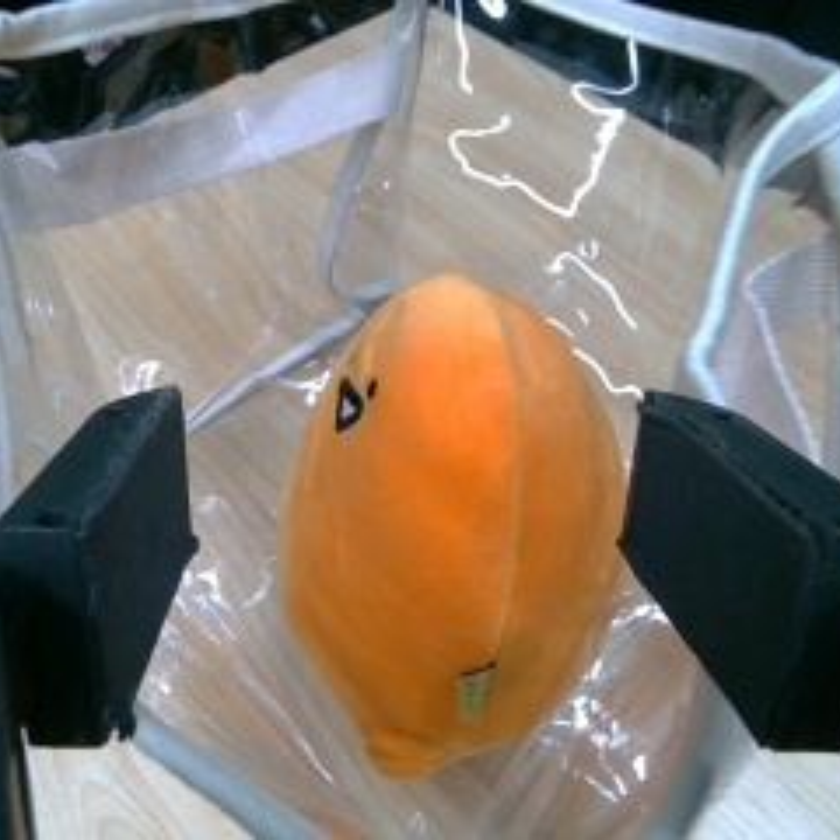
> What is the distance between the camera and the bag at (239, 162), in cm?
Approximately 28.7 cm.
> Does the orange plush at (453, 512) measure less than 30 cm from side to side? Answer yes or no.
yes
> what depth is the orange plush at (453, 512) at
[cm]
Somewhere near 18.8 cm.
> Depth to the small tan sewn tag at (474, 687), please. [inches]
Approximately 7.8 in.
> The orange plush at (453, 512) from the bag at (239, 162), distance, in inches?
I get 6.7 in.
